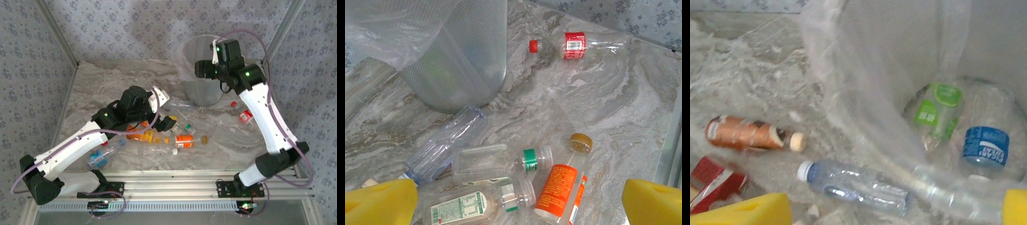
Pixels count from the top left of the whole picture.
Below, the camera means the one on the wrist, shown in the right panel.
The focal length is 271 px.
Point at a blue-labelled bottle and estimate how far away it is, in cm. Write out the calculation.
Location: (985, 147)
Opposite edges: (969, 127), (1008, 134)
Size in pixels = sqrt((1008 - 969)^2 + (134 - 127)^2) = 40 px
Actual size ≈ 5.4 cm
Distance = focal length * actual size / size in pixels = 271 * 5.4 / 40 = 36.6 cm
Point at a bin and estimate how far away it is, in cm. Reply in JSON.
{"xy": [878, 18], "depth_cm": 26.6}
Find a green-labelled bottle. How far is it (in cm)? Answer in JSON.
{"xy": [941, 105], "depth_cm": 41.1}
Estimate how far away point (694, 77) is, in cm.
59.5
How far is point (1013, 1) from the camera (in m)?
0.308
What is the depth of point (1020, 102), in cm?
43.8
